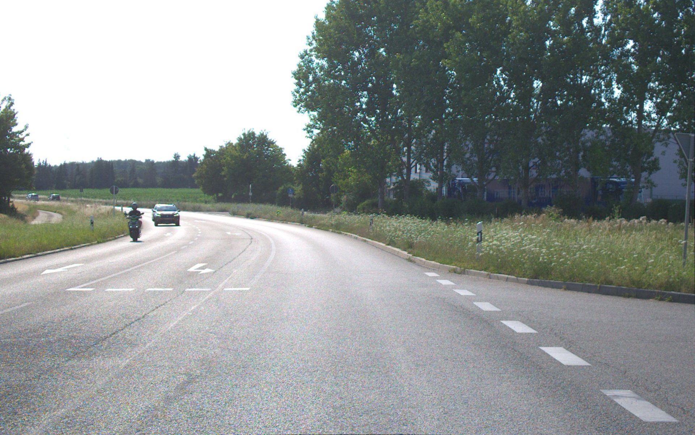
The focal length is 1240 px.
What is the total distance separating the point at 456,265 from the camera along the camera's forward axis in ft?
96.2

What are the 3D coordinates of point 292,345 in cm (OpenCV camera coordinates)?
(-58, 145, 1369)

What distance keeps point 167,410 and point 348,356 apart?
3602mm

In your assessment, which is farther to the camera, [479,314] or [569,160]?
[569,160]

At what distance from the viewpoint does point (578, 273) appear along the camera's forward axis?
23.0 meters

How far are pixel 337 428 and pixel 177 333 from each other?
663 cm

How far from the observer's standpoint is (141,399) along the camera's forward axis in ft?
32.3

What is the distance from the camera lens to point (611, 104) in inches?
2945

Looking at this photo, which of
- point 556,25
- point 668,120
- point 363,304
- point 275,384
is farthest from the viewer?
point 556,25

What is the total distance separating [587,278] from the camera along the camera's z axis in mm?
22517

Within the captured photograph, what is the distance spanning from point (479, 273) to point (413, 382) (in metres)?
16.5

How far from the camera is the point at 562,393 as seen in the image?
10159mm

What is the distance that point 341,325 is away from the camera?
15.9 meters

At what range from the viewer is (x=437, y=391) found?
1036 cm

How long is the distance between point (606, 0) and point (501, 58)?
7432 mm

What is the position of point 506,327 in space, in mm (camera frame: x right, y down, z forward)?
(2022, 1427, 15538)

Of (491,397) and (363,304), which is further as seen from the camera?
(363,304)

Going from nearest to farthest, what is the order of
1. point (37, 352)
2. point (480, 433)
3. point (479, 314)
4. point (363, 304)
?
point (480, 433), point (37, 352), point (479, 314), point (363, 304)

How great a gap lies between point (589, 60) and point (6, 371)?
69.0 m

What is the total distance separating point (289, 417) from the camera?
9031 mm

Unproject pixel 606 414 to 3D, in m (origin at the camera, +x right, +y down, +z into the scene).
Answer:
(1.94, 1.48, 9.22)

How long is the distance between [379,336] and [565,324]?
9.42 feet

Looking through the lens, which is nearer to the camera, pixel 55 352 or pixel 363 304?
pixel 55 352
